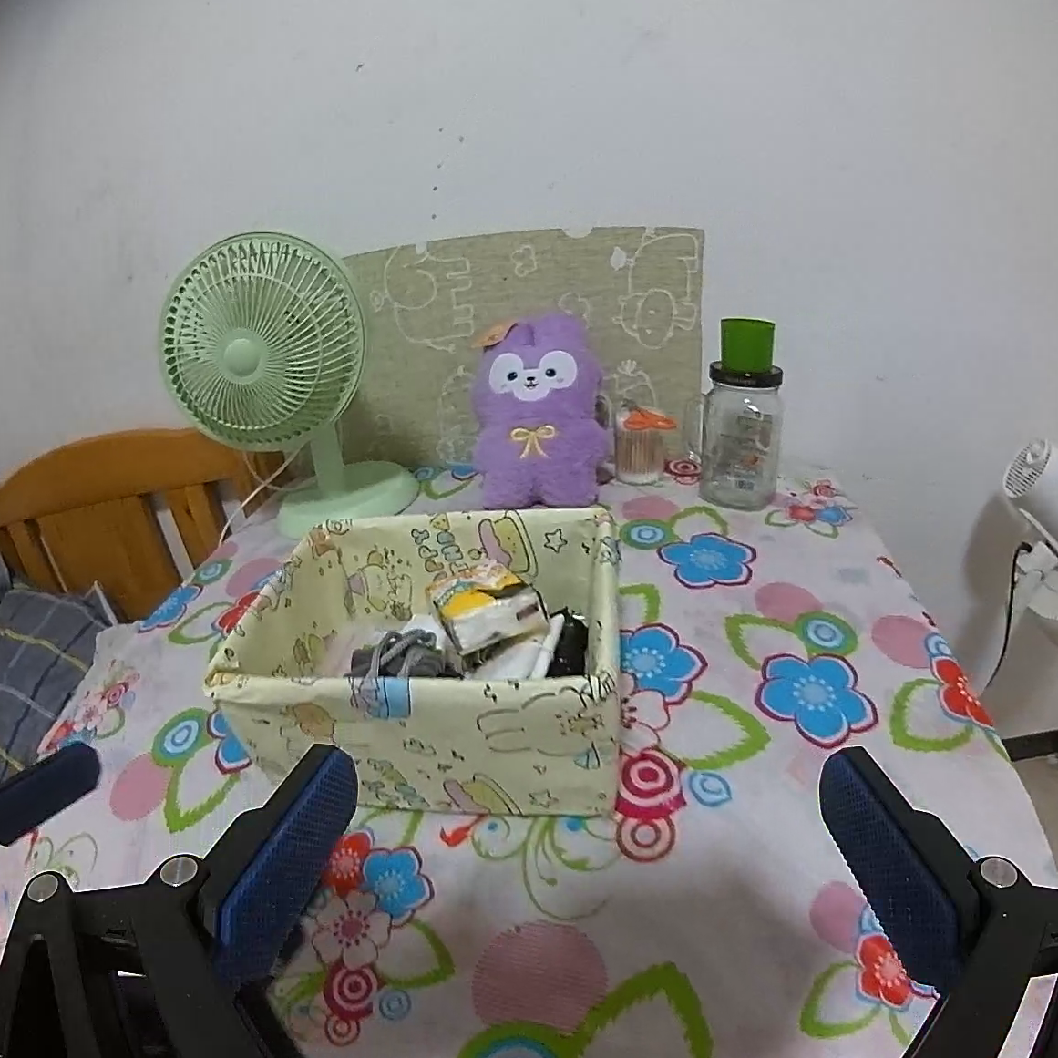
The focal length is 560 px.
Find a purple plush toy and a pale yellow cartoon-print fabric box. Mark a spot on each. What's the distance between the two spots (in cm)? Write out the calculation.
Purple plush toy: at (543, 441), depth ~ 54.1 cm
Pale yellow cartoon-print fabric box: at (533, 745), depth ~ 23.3 cm
Difference in the image plane ~ 21.4 cm
Depth difference = 54.1 - 23.3 = 30.8 cm
Total distance = sqrt(difference in the image plane**2 + depth difference**2) = sqrt(21.4**2 + 30.8**2) = 37.5 cm
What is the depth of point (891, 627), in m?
0.388
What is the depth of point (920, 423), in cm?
63.1
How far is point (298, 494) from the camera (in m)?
0.598
